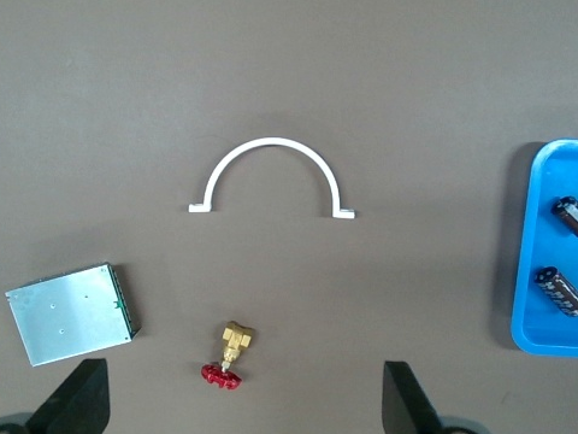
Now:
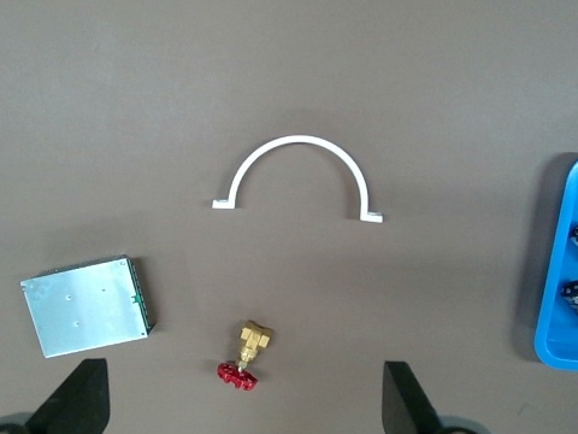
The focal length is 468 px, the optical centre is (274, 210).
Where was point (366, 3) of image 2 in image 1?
[328, 8]
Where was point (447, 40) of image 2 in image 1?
[407, 39]
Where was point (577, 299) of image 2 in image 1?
[550, 285]
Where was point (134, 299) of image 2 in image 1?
[116, 304]
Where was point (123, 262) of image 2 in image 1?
[104, 268]
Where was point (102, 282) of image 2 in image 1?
[85, 289]
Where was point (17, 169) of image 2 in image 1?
out of view
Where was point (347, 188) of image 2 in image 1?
[319, 187]
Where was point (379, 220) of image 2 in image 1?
[352, 216]
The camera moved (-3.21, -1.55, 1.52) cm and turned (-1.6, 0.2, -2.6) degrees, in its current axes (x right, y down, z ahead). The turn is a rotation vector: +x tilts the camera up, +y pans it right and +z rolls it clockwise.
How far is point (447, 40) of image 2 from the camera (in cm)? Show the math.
Match in image 1: (407, 39)
Lens distortion: small
With the camera's turn undone = (407, 39) rotated by (1.6, -0.2, 2.6) degrees = (415, 30)
Parallax in x = 415 − 447 = -32 px
Pixels from centre = 415 − 274 = 141 px
Depth = (focal length × move right − pixels from centre × move ahead) ÷ parallax = (468 × (-3.21) − 141 × 1.52) ÷ (-32) = (-1502.28 − 214.32) ÷ (-32) = -1716.6 ÷ (-32) = 53.6 cm
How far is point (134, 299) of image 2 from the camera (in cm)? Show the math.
Match in image 1: (116, 304)
Lens distortion: small
With the camera's turn undone = (116, 304) rotated by (1.6, -0.2, 2.6) degrees = (111, 283)
Parallax in x = 111 − 134 = -23 px
Pixels from centre = 111 − 274 = -163 px
Depth = (focal length × move right − pixels from centre × move ahead) ÷ parallax = (468 × (-3.21) − (-163) × 1.52) ÷ (-23) = (-1502.28 − (-247.76)) ÷ (-23) = -1254.52 ÷ (-23) = 54.5 cm
